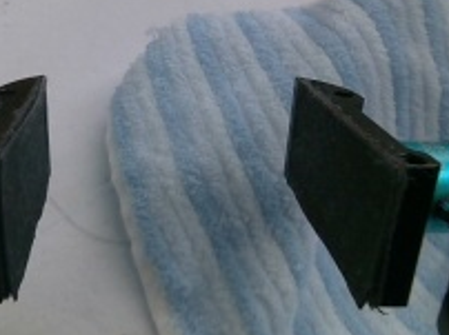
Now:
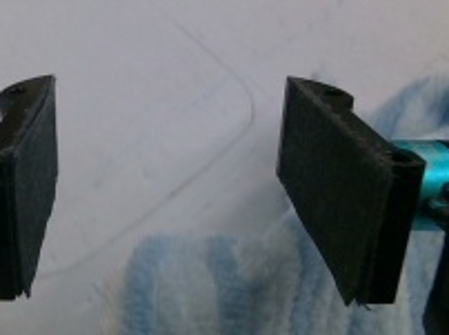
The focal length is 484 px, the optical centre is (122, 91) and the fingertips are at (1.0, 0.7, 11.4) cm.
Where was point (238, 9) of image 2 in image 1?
[298, 9]
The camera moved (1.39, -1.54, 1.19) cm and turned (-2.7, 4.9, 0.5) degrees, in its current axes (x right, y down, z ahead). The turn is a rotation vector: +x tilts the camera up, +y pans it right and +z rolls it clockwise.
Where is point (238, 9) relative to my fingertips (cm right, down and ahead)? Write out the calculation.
Match in image 1: (298, 9)
Lens distortion: small
With the camera's turn undone = (298, 9) rotated by (2.7, -4.9, -0.5) degrees = (253, -13)
Parallax in y = -13 - 9 = -22 px
Pixels from centre = -13 - 91 = -104 px
Depth = (focal length · move down - pixels from centre · move ahead) / parallax = (484 · (-1.54) - (-104) · 1.19) / (-22) = (-745.36 - (-123.76)) / (-22) = -621.6 / (-22) = 28.3 cm
Right of the camera = (x - centre x) · depth / focal length = (238 - 122) · 28.3 / 484 = 6.8 cm
Down from the camera = (y - centre y) · depth / focal length = (9 - 91) · 28.3 / 484 = -4.8 cm
Offset = (right, down, depth) - fingertips = (6.8, -4.8, 28.3) - (1.0, 0.7, 11.4) = (5.8, -5.5, 16.9) cm
Between the fingers? no
